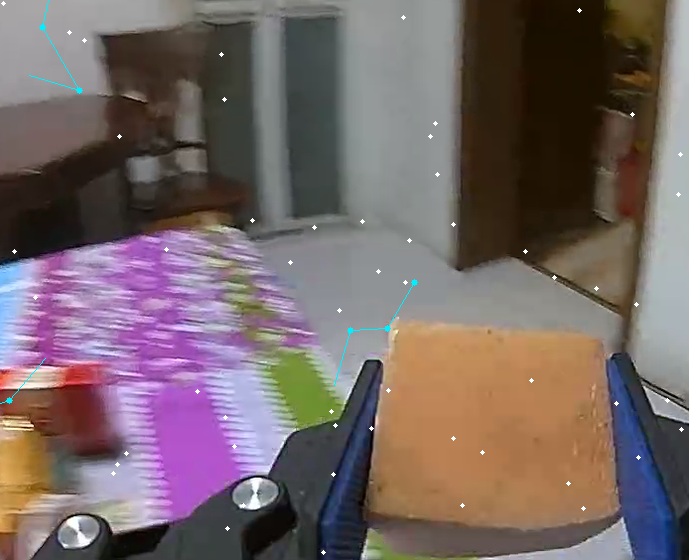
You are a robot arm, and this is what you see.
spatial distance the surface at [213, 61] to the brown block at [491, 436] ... 8 ft
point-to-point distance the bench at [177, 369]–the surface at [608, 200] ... 8 ft
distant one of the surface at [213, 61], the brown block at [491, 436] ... the surface at [213, 61]
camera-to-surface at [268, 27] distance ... 7 ft
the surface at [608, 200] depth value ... 8 ft
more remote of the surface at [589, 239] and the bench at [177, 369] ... the surface at [589, 239]
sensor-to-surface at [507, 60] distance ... 7 ft
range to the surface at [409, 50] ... 7 ft
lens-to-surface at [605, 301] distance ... 6 ft
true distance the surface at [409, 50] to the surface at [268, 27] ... 2 ft
